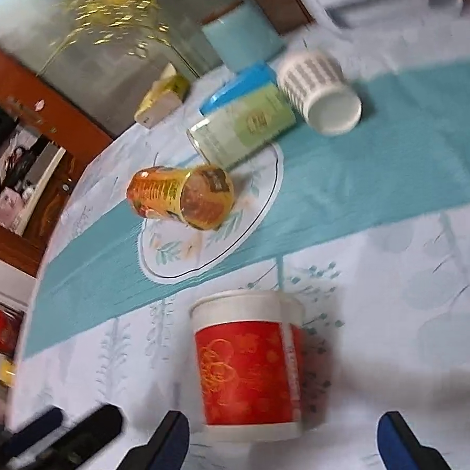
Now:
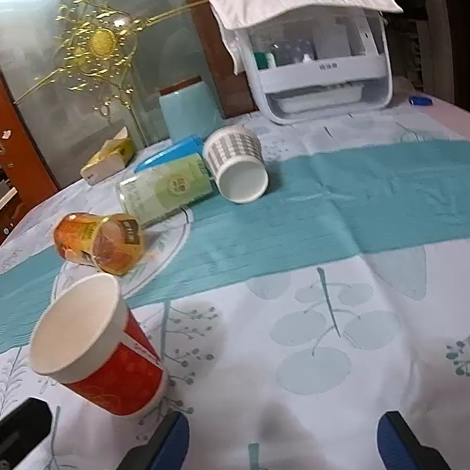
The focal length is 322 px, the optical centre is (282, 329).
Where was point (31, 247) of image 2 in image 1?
[101, 204]
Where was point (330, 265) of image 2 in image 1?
[454, 212]
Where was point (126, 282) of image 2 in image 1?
[223, 236]
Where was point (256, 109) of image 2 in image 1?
[312, 21]
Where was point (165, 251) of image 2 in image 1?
[261, 196]
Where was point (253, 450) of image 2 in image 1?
hidden
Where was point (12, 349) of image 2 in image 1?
[108, 320]
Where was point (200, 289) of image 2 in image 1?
[314, 241]
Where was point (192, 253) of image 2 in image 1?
[293, 197]
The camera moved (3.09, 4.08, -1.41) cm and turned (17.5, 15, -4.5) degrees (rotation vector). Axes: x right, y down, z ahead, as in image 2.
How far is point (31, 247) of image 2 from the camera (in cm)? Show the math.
Same point in image 1: (101, 204)
Lens distortion: too large to triangulate
Estimated depth ≈ 47.0 cm
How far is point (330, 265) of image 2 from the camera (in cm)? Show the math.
Same point in image 1: (454, 212)
Lens distortion: too large to triangulate
Estimated depth ≈ 24.4 cm
